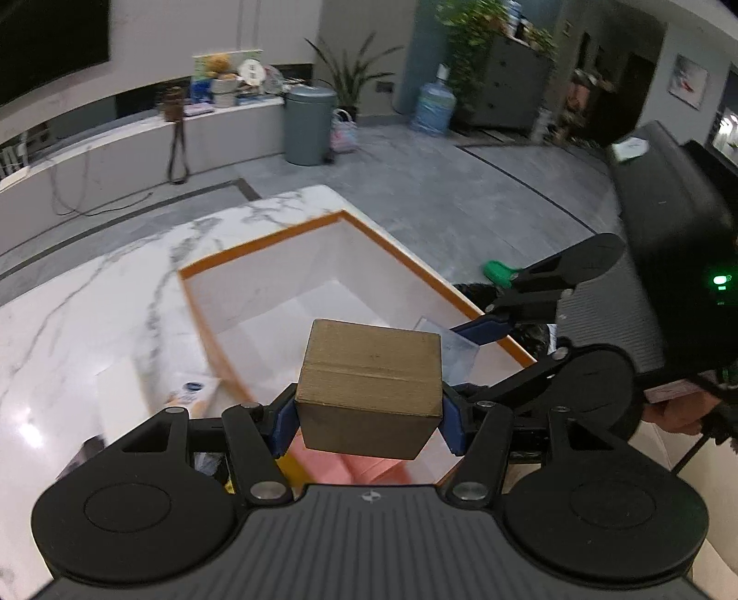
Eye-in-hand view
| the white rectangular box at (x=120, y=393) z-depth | 0.9 feet |
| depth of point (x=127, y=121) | 4.1 feet |
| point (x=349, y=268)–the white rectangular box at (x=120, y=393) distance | 1.0 feet |
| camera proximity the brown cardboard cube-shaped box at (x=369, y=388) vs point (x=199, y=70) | the brown cardboard cube-shaped box at (x=369, y=388) |
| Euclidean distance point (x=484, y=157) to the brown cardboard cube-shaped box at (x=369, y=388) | 8.3 feet |
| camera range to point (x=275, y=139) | 5.4 feet |
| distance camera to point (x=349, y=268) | 1.5 feet |
